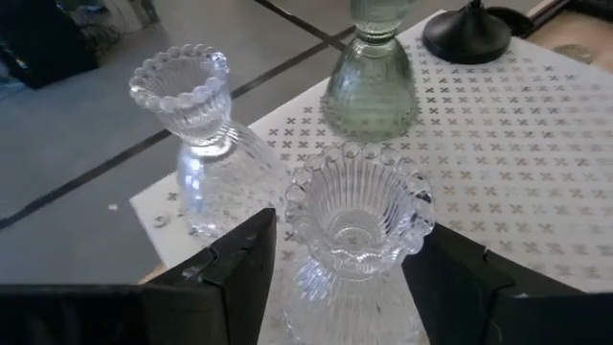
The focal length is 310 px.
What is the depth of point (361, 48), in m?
0.186
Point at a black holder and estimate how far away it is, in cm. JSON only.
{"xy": [466, 34], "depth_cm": 24.1}
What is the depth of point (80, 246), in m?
1.317
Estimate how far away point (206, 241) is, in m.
0.174
